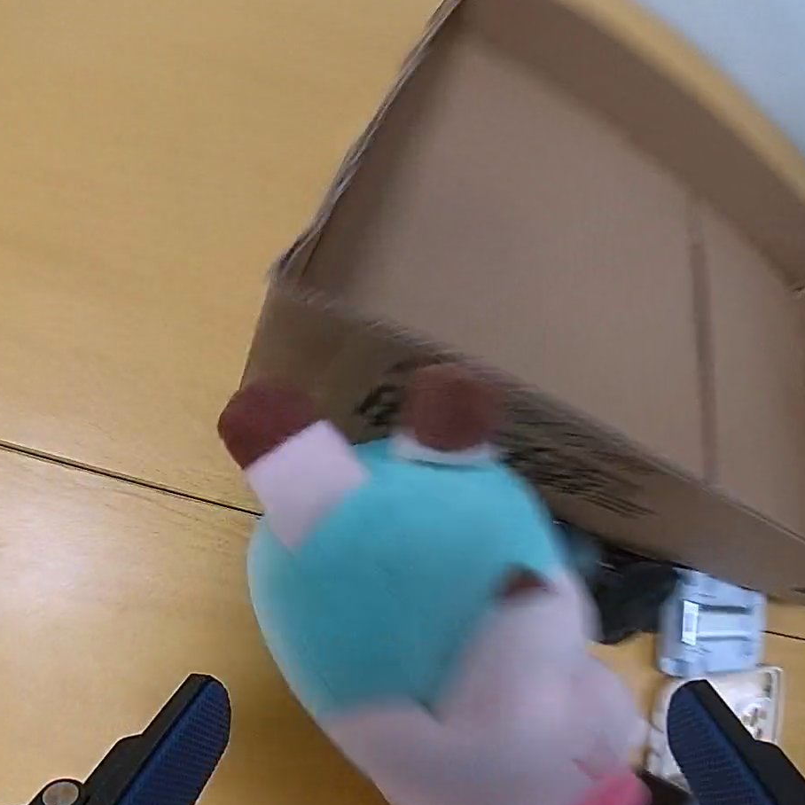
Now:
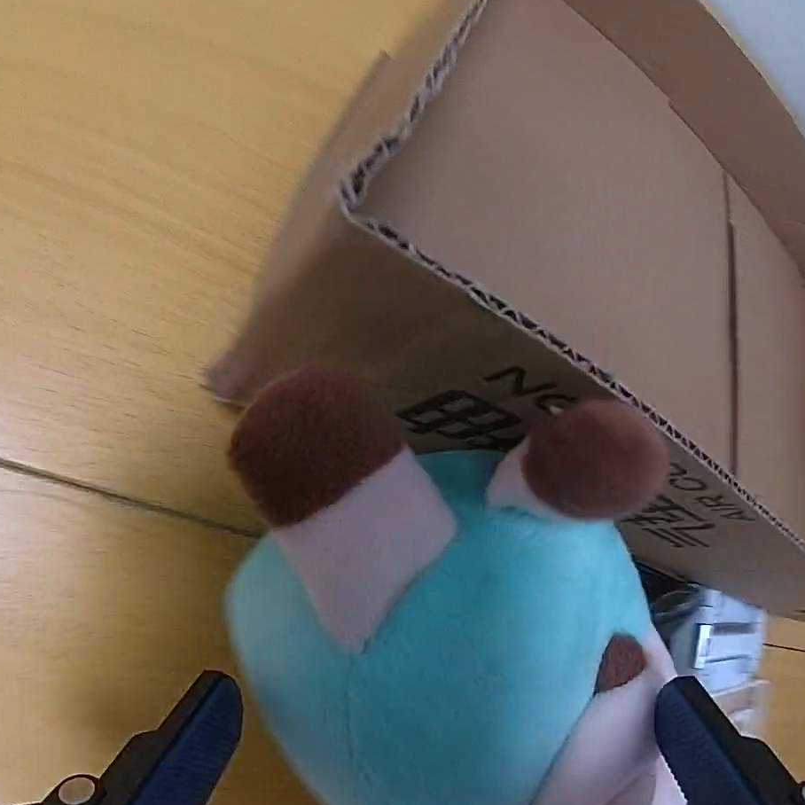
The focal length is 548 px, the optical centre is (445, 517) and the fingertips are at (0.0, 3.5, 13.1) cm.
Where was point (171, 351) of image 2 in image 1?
[209, 390]
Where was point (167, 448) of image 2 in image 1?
[209, 456]
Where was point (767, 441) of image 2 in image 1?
[751, 438]
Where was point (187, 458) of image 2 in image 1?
[224, 464]
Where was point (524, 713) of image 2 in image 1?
[418, 609]
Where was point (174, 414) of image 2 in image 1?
[211, 432]
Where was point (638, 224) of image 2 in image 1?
[591, 259]
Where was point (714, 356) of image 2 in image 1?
[675, 365]
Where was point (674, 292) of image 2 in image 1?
[628, 312]
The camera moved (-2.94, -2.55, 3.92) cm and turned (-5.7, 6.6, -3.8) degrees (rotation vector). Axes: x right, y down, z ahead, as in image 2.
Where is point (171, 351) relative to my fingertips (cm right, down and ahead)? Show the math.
Match in image 1: (209, 390)
Lens distortion: noticeable, but triangulation still works here
Without the rotation = (209, 390) rotated by (5.7, -6.6, 3.8) degrees = (133, 302)
Disparity in y = 302 - 351 = -49 px
Pixels from centre = 302 - 517 = -215 px
Depth = (focal length * move down - pixels from centre * move ahead) / disparity = (548 * (-2.55) - (-215) * 3.92) / (-49) = (-1397.4 - (-842.8)) / (-49) = -554.6 / (-49) = 11.3 cm
Right of the camera ≈ -6.4 cm
Down from the camera ≈ -3.9 cm
Offset = (right, down, depth) - fingertips = (-6.4, -3.9, 11.3) - (0.0, 3.5, 13.1) = (-6.4, -7.4, -1.8) cm
Between the fingers? no
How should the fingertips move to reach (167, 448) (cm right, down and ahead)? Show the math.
Match in image 1: (209, 456)
Lens distortion: noticeable, but triangulation still works here
Without the rotation = (209, 456) rotated by (5.7, -6.6, 3.8) degrees = (132, 376)
Disparity in y = 376 - 448 = -72 px
Pixels from centre = 376 - 517 = -141 px
Depth = (focal length * move down - pixels from centre * move ahead) / disparity = (548 * (-2.55) - (-141) * 3.92) / (-72) = (-1397.4 - (-552.72)) / (-72) = -844.68 / (-72) = 11.7 cm
Right of the camera ≈ -6.5 cm
Down from the camera ≈ -1.6 cm
Offset = (right, down, depth) - fingertips = (-6.5, -1.6, 11.7) - (0.0, 3.5, 13.1) = (-6.5, -5.1, -1.4) cm
Between the fingers? no
